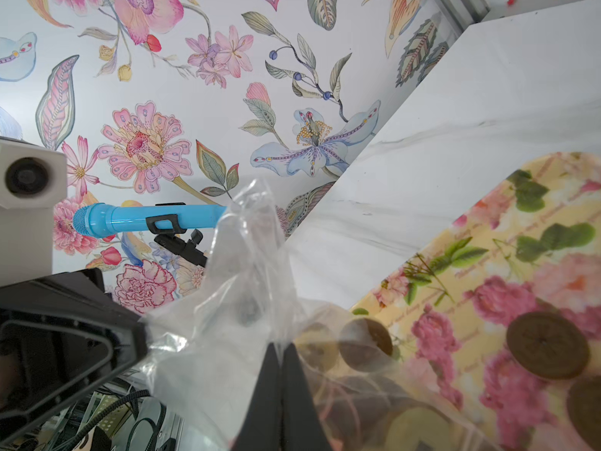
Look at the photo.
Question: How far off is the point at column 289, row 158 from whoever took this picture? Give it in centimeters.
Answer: 46.4

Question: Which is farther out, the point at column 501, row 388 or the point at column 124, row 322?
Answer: point at column 501, row 388

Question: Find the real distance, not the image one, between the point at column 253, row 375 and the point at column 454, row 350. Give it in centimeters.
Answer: 14.5

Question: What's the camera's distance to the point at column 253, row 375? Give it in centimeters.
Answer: 10.0

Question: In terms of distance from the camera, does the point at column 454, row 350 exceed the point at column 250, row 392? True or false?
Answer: True

